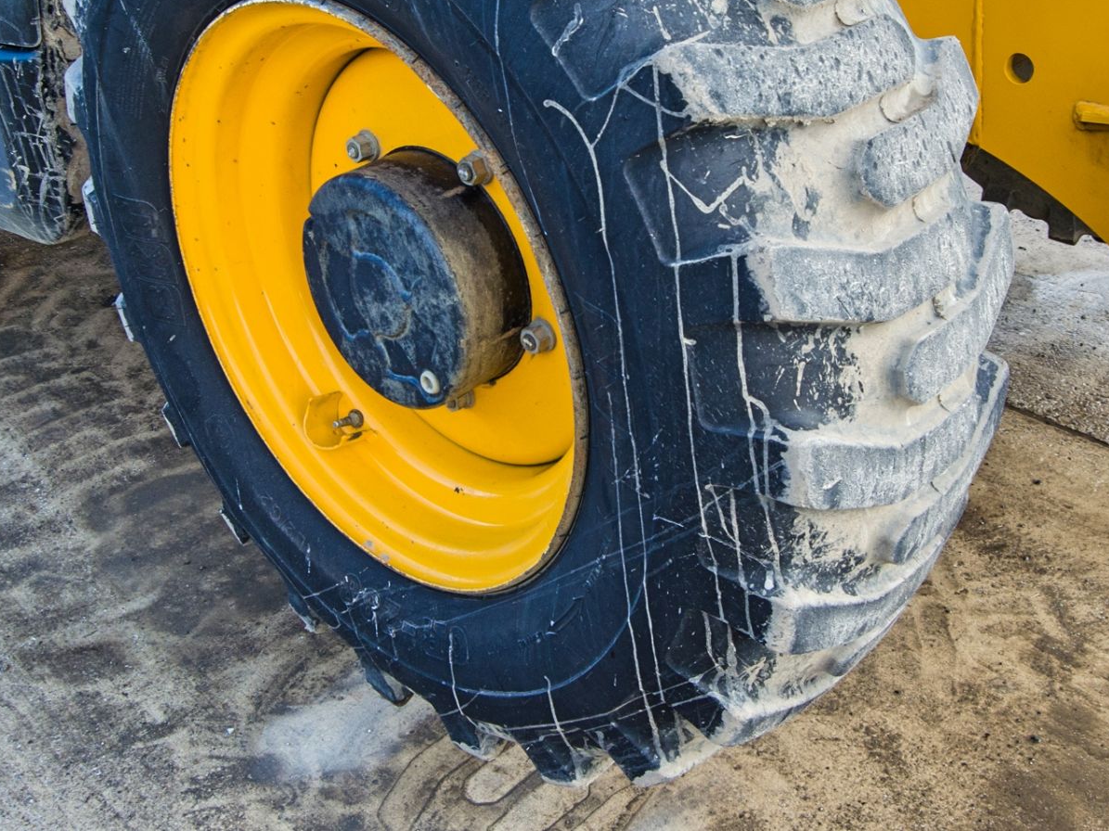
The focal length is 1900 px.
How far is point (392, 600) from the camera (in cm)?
217.7
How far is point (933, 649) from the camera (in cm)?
255.1
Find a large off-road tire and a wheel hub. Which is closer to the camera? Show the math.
Large off-road tire: at (628, 172), depth ~ 169.8 cm
Wheel hub: at (416, 277), depth ~ 201.1 cm
Depths: 169.8 < 201.1
Closer: large off-road tire
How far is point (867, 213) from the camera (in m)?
1.734
